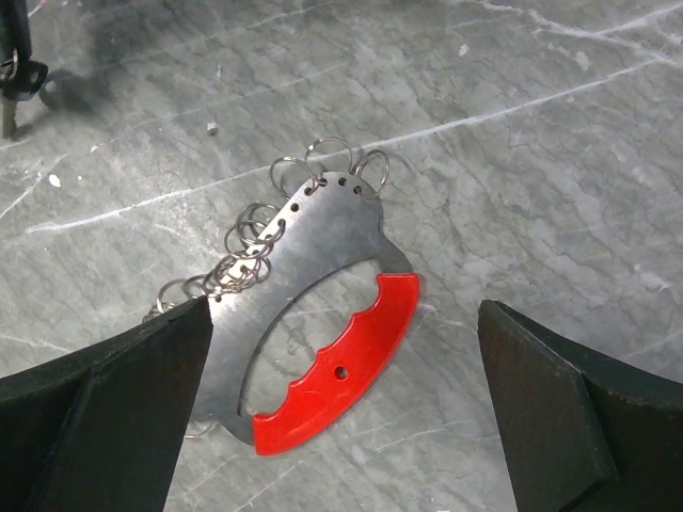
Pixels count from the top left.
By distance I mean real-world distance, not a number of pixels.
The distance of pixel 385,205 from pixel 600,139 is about 10.3 cm.
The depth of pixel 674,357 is 20.1 cm.
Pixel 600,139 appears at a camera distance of 20.6 cm.
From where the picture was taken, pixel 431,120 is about 22.0 cm away.
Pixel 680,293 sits 20.0 cm from the camera.
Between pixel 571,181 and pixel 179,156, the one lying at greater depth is pixel 179,156.
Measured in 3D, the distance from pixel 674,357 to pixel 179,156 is 25.8 cm.
